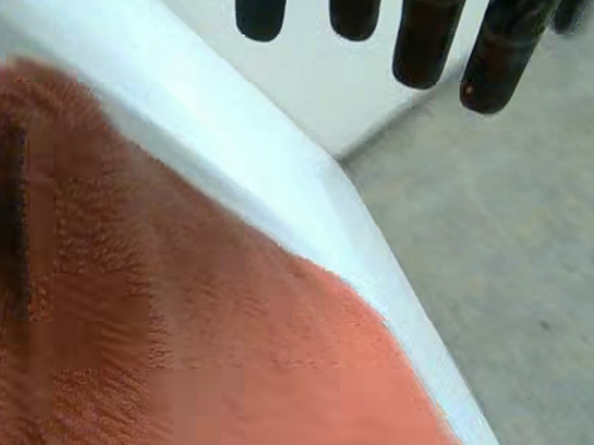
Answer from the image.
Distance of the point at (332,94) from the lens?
77.8 centimeters
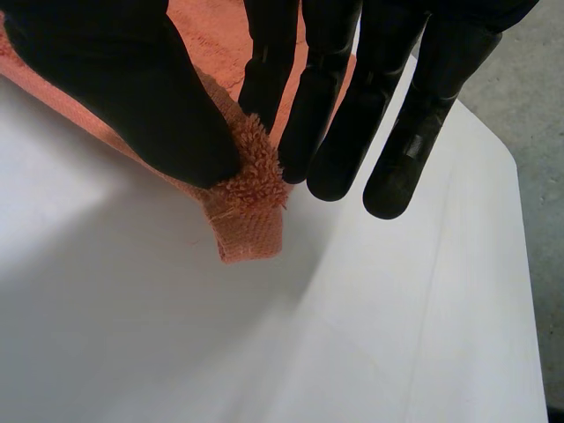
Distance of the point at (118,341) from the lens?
13.2 centimeters
